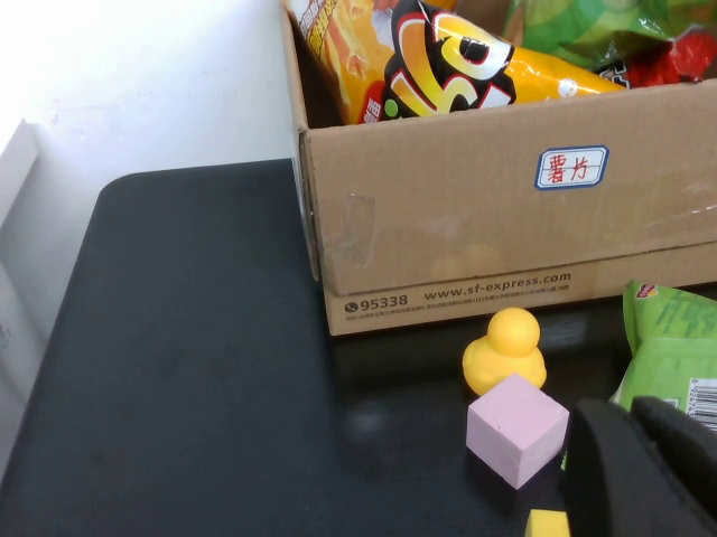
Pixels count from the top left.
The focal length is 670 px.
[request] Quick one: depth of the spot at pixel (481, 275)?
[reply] 42.3 cm
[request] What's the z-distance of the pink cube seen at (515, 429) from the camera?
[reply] 34.8 cm
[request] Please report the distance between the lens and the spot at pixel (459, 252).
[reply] 40.5 cm
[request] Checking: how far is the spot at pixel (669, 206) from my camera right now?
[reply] 40.0 cm
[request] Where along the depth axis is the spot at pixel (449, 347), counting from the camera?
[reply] 43.3 cm
